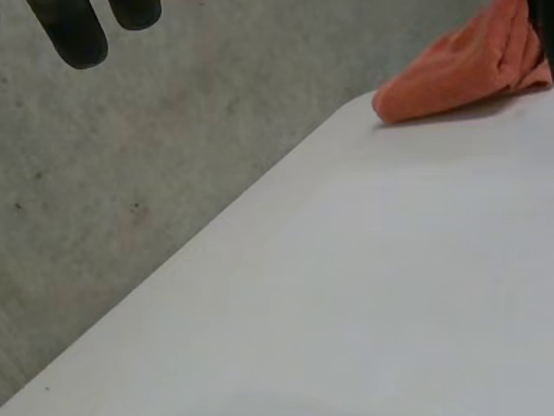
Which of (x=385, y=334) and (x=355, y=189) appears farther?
(x=355, y=189)

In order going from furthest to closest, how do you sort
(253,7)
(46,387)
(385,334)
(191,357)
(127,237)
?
(253,7), (127,237), (46,387), (191,357), (385,334)

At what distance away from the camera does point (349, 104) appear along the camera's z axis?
3.040ft

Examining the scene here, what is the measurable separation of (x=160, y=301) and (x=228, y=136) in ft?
0.93

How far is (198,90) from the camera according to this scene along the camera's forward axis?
76.5 centimetres

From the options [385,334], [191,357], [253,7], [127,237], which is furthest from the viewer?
[253,7]

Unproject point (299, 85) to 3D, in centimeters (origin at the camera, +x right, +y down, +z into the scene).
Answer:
(3.6, -19.3, 89.0)

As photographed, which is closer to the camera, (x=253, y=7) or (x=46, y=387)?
(x=46, y=387)

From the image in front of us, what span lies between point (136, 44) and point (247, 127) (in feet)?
0.63

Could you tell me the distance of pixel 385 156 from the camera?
2.039 ft

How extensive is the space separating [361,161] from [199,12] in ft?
1.06

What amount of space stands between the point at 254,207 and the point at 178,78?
0.20 metres

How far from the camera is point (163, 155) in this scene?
72.2cm

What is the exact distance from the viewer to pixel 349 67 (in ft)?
3.21

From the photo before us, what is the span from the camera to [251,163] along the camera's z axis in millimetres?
816

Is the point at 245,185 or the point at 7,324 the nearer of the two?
the point at 7,324

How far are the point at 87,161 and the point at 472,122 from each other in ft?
1.41

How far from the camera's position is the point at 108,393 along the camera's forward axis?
1.554 feet

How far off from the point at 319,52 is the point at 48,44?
1.453 ft

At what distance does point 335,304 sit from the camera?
0.41 m

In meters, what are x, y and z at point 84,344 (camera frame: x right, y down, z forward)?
(-0.200, 0.142, 0.605)

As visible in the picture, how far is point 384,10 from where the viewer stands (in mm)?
1055

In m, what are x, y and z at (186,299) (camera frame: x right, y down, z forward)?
(-0.087, 0.089, 0.560)
